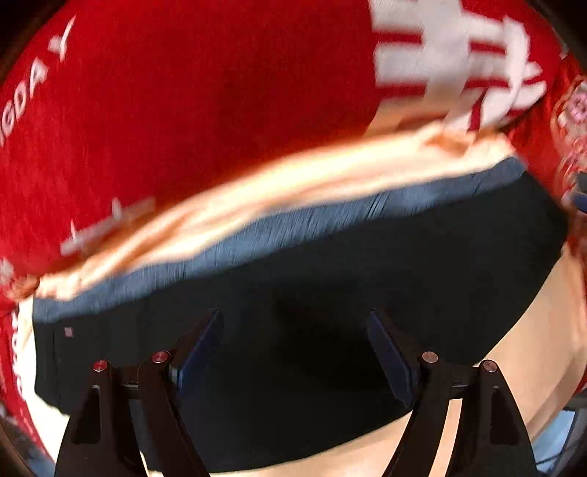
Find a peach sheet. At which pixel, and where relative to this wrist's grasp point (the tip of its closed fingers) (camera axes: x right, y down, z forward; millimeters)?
(293,183), offset (0, -94, 71)

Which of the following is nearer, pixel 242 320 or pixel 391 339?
pixel 391 339

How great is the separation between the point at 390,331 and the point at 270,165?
0.567 ft

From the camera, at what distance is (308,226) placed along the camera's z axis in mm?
185

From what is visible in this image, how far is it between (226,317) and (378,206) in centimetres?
15.6

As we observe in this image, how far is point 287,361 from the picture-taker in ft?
0.493

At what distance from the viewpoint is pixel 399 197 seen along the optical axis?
0.607 ft

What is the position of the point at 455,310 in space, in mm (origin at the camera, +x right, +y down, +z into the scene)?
(129, 50, 143)

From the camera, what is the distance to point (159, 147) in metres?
0.153

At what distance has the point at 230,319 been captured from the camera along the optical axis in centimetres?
16.7

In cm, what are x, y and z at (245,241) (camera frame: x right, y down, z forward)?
(-4.1, -0.5, 18.7)

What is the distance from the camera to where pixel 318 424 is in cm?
12.8

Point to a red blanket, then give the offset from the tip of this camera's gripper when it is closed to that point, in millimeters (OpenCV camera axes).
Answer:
(205, 110), offset (-69, -142, 12)

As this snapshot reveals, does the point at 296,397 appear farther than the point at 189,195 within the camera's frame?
No

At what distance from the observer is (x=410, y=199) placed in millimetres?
183

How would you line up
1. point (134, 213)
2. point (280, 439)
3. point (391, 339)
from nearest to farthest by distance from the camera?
point (391, 339) < point (280, 439) < point (134, 213)

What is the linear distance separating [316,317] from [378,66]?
8.39 inches

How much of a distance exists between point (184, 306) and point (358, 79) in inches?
9.73

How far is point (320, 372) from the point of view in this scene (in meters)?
0.144
